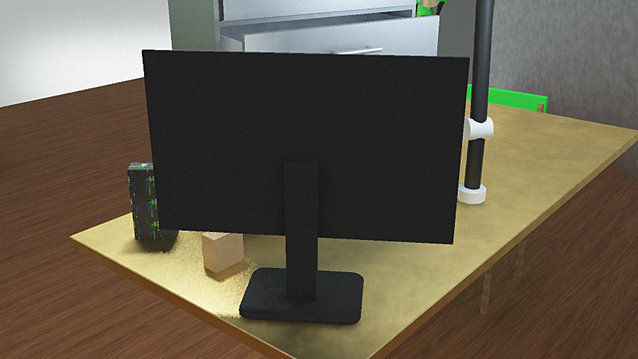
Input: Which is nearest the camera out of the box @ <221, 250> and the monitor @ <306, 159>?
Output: The monitor.
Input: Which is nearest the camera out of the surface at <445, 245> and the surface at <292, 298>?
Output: The surface at <292, 298>.
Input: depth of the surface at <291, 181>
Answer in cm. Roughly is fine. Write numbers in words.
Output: One hundred ten centimetres.
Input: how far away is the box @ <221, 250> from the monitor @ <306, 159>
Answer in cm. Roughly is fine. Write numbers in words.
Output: Thirty-one centimetres.
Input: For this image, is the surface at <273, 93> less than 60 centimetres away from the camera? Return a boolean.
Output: False
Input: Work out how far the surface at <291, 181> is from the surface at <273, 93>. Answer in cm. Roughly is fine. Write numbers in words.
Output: Fifteen centimetres.
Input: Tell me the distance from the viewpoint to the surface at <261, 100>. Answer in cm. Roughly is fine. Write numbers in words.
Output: One hundred eight centimetres.
